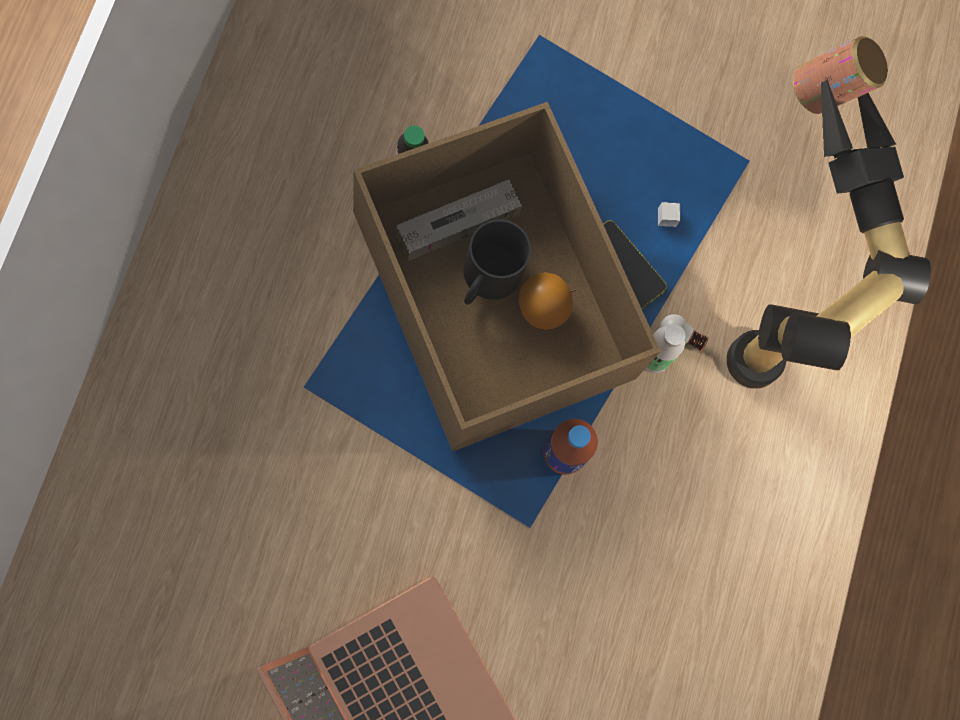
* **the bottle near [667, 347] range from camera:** 194 cm
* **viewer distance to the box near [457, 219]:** 203 cm
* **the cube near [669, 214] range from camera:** 208 cm
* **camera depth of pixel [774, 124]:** 217 cm
